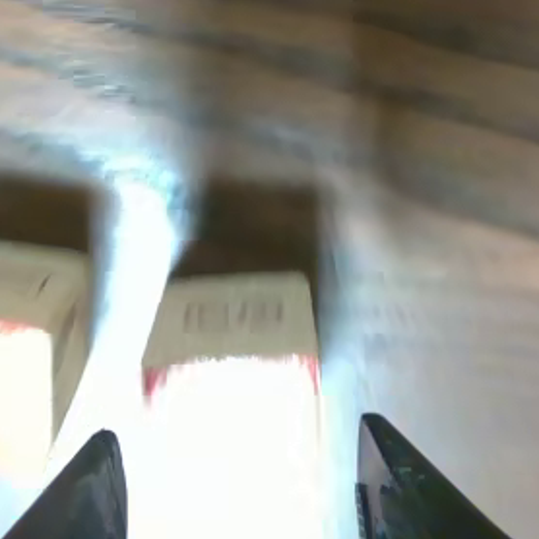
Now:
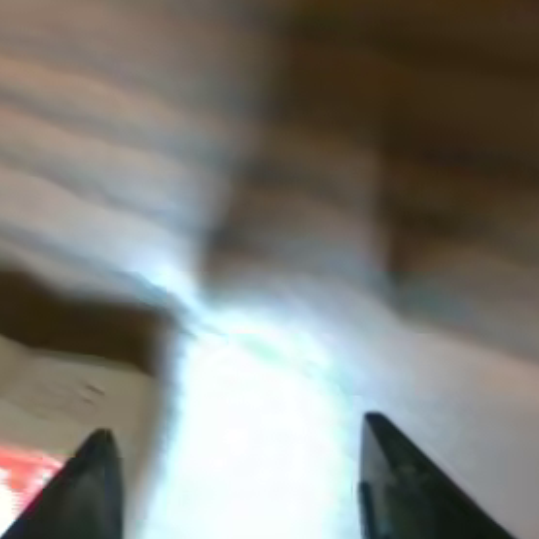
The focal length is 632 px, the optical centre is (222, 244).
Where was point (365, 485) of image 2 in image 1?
on the gripper
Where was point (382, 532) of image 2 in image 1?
on the gripper
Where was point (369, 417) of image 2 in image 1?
on the gripper
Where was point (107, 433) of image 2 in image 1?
on the gripper
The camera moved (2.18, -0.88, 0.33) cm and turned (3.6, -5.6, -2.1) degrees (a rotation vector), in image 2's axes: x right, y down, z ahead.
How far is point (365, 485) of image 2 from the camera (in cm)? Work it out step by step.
Match in image 1: it moves with the camera, so can't triangulate
Estimated depth: about 8.9 cm
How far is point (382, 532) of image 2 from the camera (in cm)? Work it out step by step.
Match in image 1: it moves with the camera, so can't triangulate
Estimated depth: about 8.0 cm
